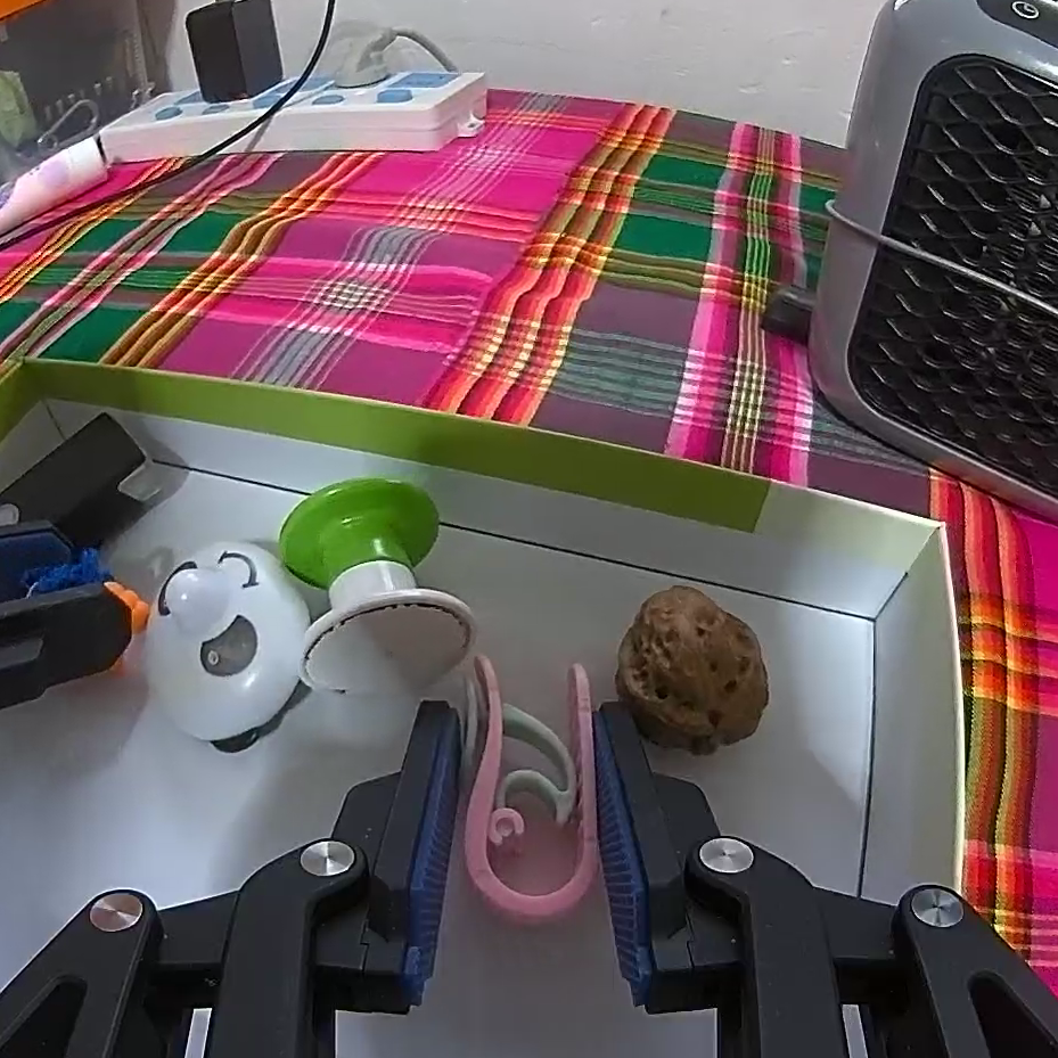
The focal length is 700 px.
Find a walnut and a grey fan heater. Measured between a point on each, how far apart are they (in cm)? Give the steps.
Walnut: at (688, 685), depth ≈ 11.4 cm
Grey fan heater: at (1047, 275), depth ≈ 11.5 cm
Gap in the image plane ≈ 12.4 cm
Depth gap = 11.5 − 11.4 = 0.1 cm
Total distance = √(gap in the image plane² + depth gap²) = √(12.4² + 0.1²) = 12.4 cm
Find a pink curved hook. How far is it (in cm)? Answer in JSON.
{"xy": [523, 878], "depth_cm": 11.3}
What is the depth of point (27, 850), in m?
0.115
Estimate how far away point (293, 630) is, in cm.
12.6
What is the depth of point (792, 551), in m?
0.137
